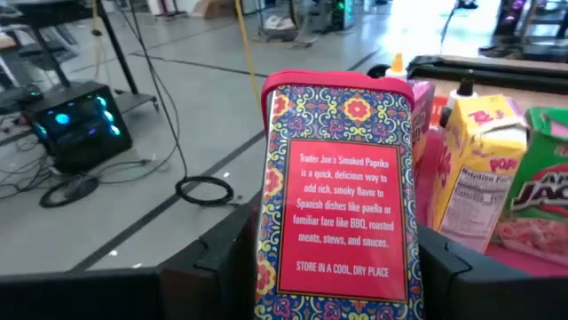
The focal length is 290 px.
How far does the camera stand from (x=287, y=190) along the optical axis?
7.1 cm

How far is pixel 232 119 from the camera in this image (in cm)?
233.0

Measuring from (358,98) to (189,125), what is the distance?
2.404m

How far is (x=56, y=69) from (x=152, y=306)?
8.848 feet

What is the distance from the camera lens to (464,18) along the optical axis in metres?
3.907

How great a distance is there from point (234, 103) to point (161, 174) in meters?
1.034

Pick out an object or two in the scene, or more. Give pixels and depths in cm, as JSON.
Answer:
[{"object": "red rectangular paprika tin", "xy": [337, 178], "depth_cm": 7.2}]

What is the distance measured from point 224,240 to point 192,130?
2312 mm

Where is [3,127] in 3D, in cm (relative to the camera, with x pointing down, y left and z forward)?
(-22.6, 180.9, 181.9)

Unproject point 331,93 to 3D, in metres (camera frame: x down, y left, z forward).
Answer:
(-0.019, -0.012, 0.079)

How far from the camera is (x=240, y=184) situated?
5.476ft

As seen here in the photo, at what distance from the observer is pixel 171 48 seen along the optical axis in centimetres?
437.2

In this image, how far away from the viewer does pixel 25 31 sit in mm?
1971

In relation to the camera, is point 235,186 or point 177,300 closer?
point 177,300

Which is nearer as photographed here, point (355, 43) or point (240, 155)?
point (240, 155)

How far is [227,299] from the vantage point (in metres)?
0.063

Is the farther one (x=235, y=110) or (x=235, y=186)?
(x=235, y=110)

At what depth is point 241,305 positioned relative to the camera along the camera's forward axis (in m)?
0.074
